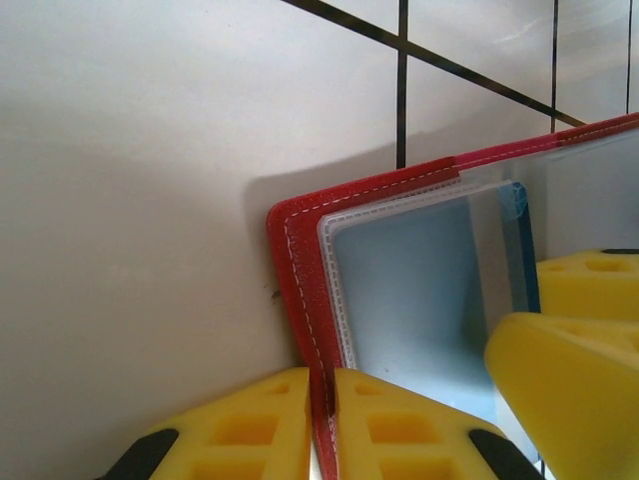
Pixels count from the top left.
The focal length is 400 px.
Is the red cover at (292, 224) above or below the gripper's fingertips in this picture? Above
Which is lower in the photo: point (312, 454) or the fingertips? Point (312, 454)
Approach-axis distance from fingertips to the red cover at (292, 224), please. Approximately 10 millimeters
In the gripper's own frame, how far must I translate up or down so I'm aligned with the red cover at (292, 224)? Up 38 millimeters
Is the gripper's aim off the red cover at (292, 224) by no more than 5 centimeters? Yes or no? Yes
